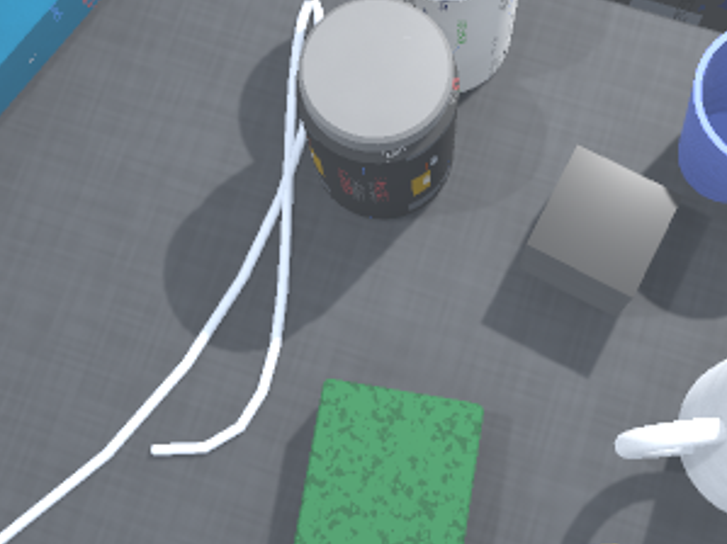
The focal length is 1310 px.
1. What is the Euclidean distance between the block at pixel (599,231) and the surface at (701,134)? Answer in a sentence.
The 3D distance between the block at pixel (599,231) and the surface at (701,134) comes to 60 millimeters.
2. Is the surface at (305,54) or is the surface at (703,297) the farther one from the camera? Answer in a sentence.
Of the surface at (305,54) and the surface at (703,297), the one sitting further away is the surface at (703,297).
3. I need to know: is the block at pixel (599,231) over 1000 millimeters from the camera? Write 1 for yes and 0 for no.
0
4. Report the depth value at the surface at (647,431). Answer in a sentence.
The z-distance from the camera to the surface at (647,431) is 509 millimeters.
